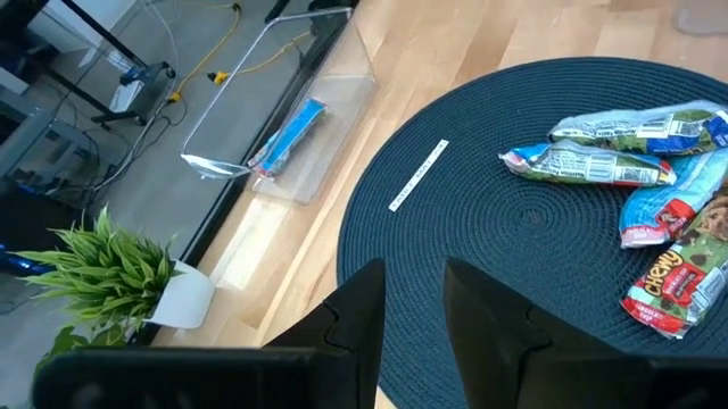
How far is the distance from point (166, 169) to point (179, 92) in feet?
2.959

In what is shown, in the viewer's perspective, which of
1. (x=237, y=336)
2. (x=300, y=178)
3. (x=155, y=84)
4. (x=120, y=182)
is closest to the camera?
(x=237, y=336)

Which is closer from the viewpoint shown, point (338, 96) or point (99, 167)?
point (338, 96)

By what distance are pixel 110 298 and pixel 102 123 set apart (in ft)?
12.507

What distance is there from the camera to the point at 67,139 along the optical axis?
301.0 cm

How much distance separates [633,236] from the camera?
0.263m

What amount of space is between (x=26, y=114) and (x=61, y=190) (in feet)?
2.388

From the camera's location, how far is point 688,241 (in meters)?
0.242

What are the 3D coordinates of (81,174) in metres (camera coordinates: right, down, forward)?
(-2.394, -0.278, 3.045)

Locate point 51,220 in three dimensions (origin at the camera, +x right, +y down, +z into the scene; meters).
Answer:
(-2.003, 0.085, 2.309)

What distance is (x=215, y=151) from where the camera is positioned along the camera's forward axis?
484 millimetres

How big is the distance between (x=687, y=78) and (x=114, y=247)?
1.803 feet

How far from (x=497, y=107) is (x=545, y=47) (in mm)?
96

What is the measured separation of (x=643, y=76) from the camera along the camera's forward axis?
13.50 inches

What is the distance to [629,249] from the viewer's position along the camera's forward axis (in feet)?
0.905

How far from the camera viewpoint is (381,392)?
0.986 ft

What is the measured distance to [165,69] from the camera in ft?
10.917

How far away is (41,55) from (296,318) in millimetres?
4563

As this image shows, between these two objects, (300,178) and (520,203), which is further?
(300,178)

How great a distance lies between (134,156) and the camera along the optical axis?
2.812 metres

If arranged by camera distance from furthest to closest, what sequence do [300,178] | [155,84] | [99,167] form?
[155,84] → [99,167] → [300,178]

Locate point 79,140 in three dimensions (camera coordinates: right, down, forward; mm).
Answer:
(-2447, -572, 3087)

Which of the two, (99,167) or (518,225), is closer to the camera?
(518,225)
